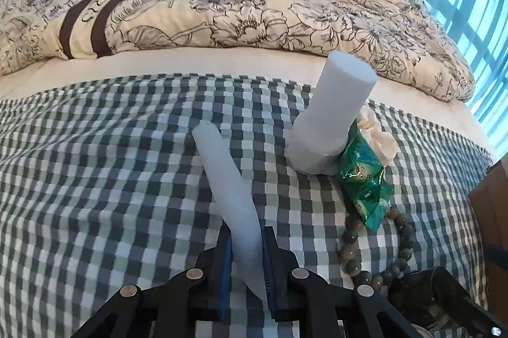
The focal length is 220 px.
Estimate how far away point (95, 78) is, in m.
0.22
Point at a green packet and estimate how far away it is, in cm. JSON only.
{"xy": [365, 185], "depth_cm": 13.9}
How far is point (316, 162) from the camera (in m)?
0.15
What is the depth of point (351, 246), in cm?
13.5
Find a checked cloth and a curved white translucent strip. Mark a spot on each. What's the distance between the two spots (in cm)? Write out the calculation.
Checked cloth: at (92, 198), depth ≈ 13.3 cm
Curved white translucent strip: at (230, 190), depth ≈ 13.0 cm
Gap across the image ≈ 10.6 cm
Depth gap = 13.3 - 13.0 = 0.3 cm
Distance = √(gap across the image² + depth gap²) = √(10.6² + 0.3²) = 10.6 cm
